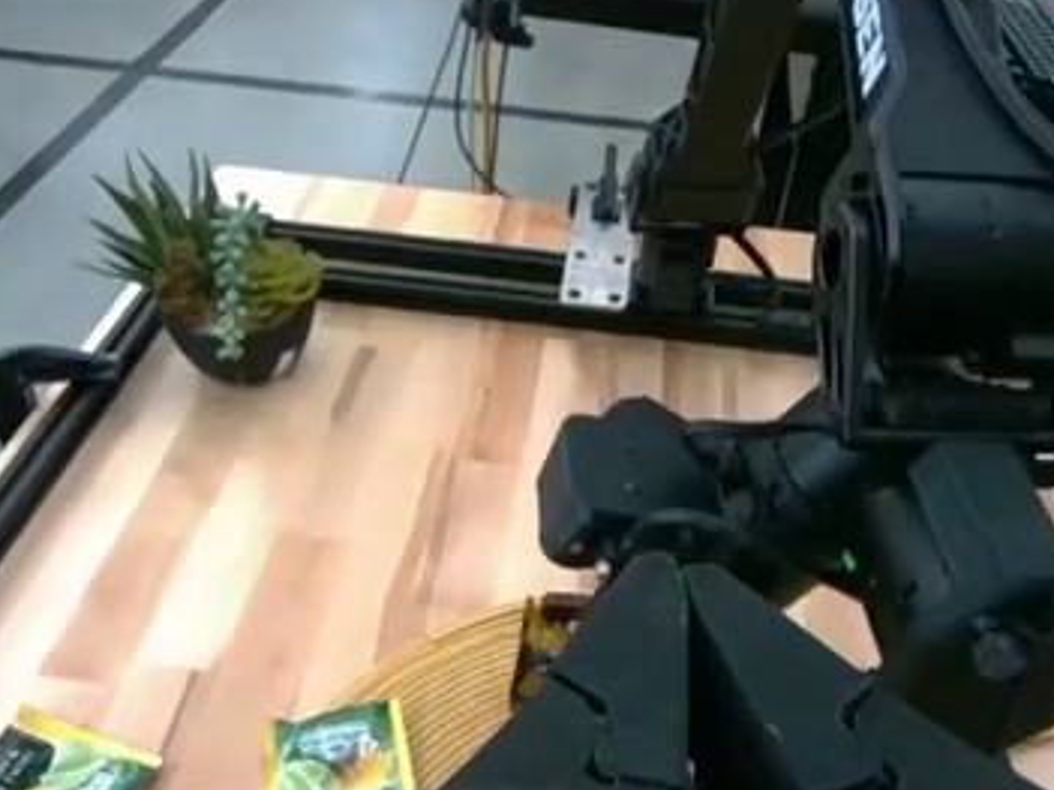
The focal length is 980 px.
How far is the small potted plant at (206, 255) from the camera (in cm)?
62.6
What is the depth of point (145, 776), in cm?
44.6
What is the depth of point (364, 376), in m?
0.672
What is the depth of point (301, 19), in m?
3.269
